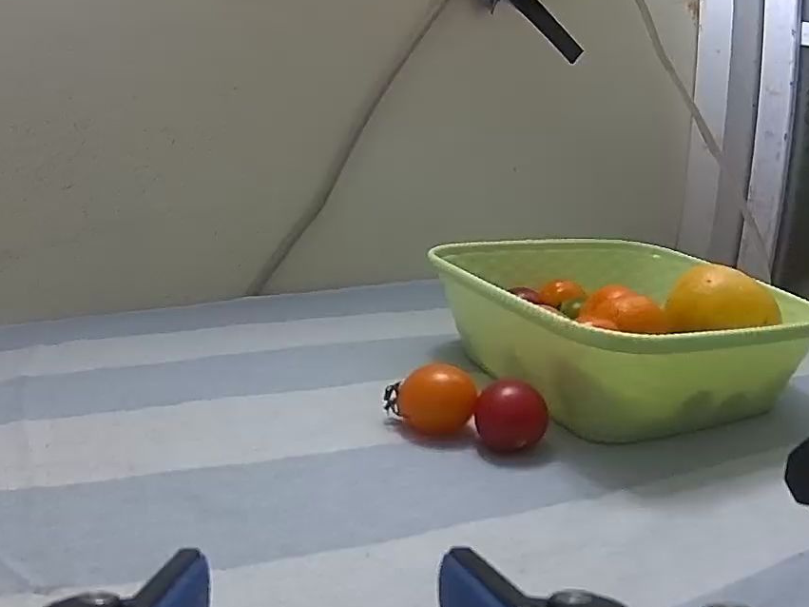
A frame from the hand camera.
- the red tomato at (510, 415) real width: 30 millimeters
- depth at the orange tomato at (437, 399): 278 millimeters
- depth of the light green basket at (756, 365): 272 millimeters
